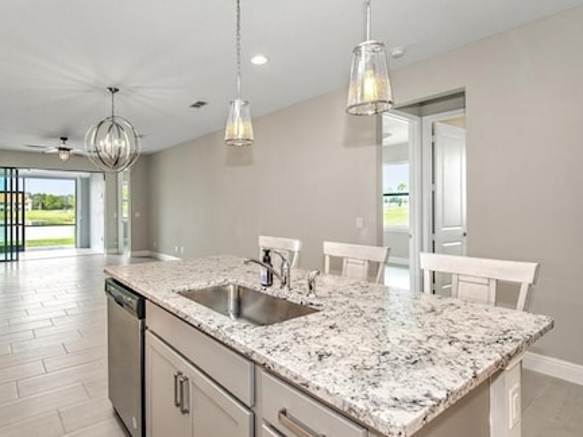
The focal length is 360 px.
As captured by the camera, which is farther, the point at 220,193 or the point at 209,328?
the point at 220,193

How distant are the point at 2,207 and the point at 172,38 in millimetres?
8260

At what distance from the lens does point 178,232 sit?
7983mm

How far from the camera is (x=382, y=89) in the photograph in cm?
166

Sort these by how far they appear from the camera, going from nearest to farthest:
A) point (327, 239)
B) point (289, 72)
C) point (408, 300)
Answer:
point (408, 300) < point (289, 72) < point (327, 239)

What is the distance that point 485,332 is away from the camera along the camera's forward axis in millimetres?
1316

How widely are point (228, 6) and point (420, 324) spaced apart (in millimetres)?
2330

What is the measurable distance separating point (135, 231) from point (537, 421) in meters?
8.63

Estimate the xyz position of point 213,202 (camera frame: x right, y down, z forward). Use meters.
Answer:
(-1.50, -0.30, 6.73)

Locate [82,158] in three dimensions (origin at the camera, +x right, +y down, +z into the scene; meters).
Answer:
(-5.54, -1.59, 8.92)

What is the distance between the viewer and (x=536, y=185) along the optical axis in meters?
3.07

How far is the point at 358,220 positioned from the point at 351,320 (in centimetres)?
295

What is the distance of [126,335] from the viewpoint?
6.31 feet

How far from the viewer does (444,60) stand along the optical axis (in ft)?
11.6

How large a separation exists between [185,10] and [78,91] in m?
2.34

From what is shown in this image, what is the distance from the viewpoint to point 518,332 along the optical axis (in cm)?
133

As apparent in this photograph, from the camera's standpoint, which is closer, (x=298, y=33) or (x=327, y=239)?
(x=298, y=33)

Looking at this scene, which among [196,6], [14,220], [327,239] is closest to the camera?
[196,6]

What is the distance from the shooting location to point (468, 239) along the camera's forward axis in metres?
3.45

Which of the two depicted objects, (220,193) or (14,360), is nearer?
(14,360)

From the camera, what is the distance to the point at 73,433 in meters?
2.00

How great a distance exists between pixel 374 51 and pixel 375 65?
6 centimetres

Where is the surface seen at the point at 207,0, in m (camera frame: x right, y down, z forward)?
(-0.58, -1.48, 2.38)
